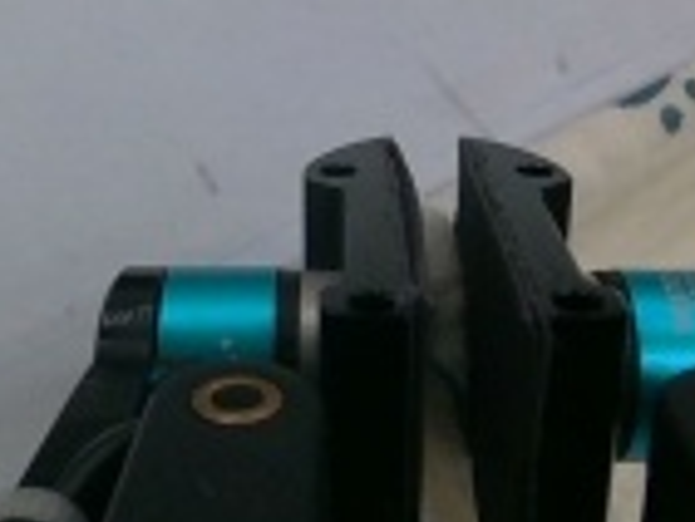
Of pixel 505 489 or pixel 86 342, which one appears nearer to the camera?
pixel 505 489

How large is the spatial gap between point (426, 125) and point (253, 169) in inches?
1.15

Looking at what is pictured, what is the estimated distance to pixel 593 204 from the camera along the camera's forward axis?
0.15m

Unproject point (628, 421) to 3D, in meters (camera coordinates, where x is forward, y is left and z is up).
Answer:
(0.082, -0.021, -0.012)

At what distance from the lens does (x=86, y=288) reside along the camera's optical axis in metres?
0.14

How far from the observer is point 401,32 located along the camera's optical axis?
174 millimetres

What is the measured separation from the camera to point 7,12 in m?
0.16

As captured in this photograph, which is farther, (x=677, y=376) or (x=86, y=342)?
(x=86, y=342)

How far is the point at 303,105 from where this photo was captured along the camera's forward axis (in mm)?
163

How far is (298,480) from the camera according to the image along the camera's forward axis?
0.210ft

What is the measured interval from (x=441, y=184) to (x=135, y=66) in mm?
49

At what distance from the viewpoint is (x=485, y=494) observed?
9.5 centimetres

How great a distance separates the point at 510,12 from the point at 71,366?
96 millimetres

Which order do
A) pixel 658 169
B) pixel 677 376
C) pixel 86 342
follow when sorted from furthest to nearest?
pixel 658 169 > pixel 86 342 > pixel 677 376

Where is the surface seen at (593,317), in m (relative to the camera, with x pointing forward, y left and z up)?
(0.078, -0.018, -0.004)

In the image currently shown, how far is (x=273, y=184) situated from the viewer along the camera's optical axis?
6.10 inches

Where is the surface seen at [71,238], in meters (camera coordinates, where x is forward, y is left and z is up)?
(0.143, 0.037, 0.003)

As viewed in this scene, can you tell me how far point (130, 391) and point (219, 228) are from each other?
0.228 ft

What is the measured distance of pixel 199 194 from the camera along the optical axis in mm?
151

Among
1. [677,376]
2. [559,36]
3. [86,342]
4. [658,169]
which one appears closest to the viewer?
[677,376]

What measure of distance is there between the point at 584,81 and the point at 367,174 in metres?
0.09
